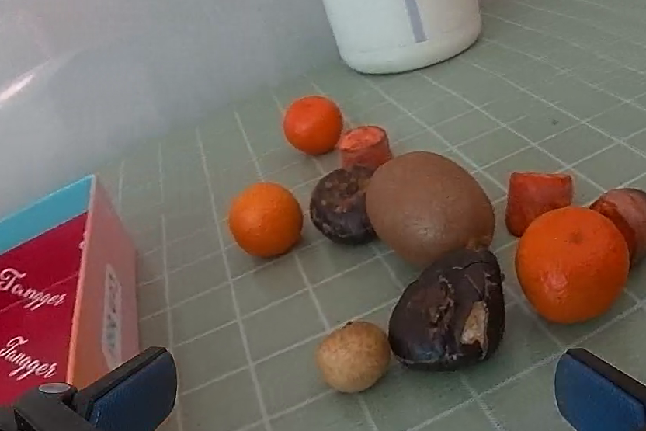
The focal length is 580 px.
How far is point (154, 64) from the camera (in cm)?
51.9
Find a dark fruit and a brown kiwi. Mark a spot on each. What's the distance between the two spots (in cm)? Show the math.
Dark fruit: pixel (447, 320), depth ~ 19.9 cm
Brown kiwi: pixel (426, 207), depth ~ 23.6 cm
Gap in the image plane ~ 4.0 cm
Depth gap = 23.6 - 19.9 = 3.7 cm
Distance = sqrt(gap in the image plane**2 + depth gap**2) = sqrt(4.0**2 + 3.7**2) = 5.4 cm
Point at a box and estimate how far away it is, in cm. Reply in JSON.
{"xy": [29, 302], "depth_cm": 33.6}
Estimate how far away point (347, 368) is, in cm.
20.2
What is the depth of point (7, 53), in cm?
46.5
